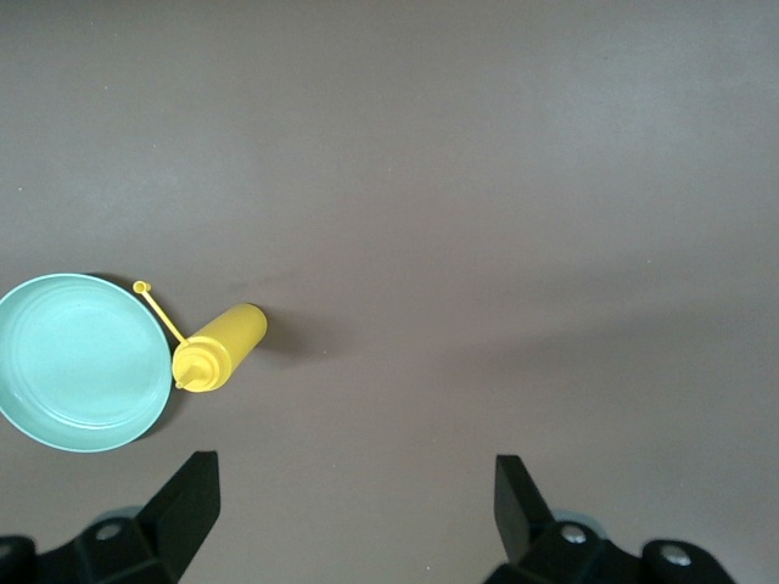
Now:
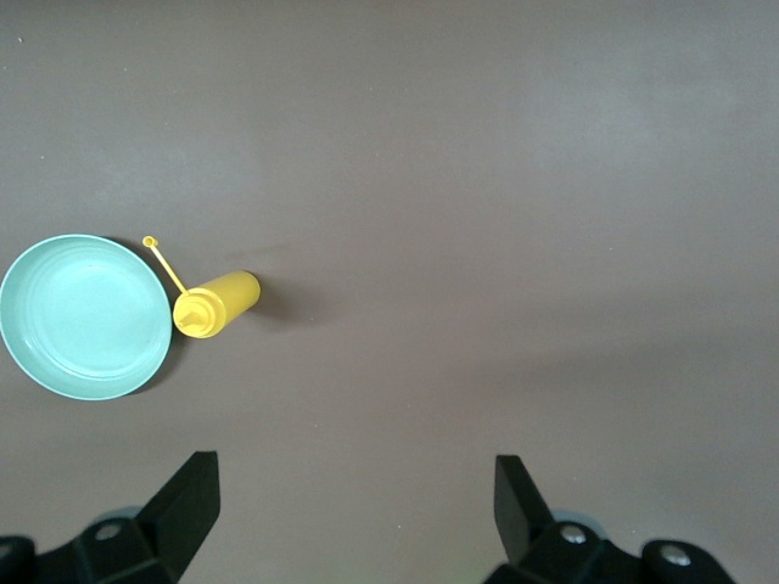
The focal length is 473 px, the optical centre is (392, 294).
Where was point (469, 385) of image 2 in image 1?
[498, 414]
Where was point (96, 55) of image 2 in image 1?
[72, 73]
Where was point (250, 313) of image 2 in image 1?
[257, 349]
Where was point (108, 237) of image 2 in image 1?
[97, 275]
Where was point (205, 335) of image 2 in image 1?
[209, 389]
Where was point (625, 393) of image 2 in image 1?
[667, 415]
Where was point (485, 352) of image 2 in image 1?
[514, 378]
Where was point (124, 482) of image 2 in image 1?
hidden
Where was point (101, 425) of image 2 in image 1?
[102, 475]
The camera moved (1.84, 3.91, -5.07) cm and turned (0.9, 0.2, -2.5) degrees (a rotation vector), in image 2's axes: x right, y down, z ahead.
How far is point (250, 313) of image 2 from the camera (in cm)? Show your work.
Same point in image 1: (257, 349)
Lens distortion: small
With the camera's turn undone = (257, 349) rotated by (-0.9, -0.2, 2.5) degrees = (253, 351)
Shift in y = 351 - 313 = 38 px
Pixels from centre = 351 - 294 = 57 px
Depth = (focal length * move down - pixels from centre * move ahead) / shift = (473 * 3.91 - 57 * (-5.07)) / 38 = (1849.43 - (-288.99)) / 38 = 2138.42 / 38 = 56.3 cm
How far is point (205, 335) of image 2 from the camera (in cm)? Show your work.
Same point in image 1: (209, 389)
Lens distortion: small
With the camera's turn undone = (209, 389) rotated by (-0.9, -0.2, 2.5) degrees = (202, 389)
Shift in y = 389 - 335 = 54 px
Pixels from centre = 389 - 294 = 95 px
Depth = (focal length * move down - pixels from centre * move ahead) / shift = (473 * 3.91 - 95 * (-5.07)) / 54 = (1849.43 - (-481.65)) / 54 = 2331.08 / 54 = 43.2 cm
